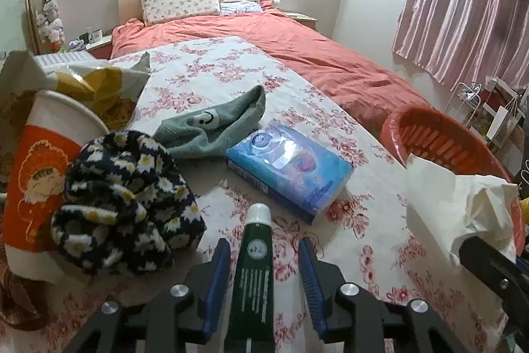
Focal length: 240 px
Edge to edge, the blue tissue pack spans 0.072 m.
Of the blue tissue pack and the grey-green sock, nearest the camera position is the blue tissue pack.
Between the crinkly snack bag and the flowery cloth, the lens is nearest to the crinkly snack bag.
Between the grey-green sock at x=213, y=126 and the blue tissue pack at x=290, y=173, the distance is 0.069 m.
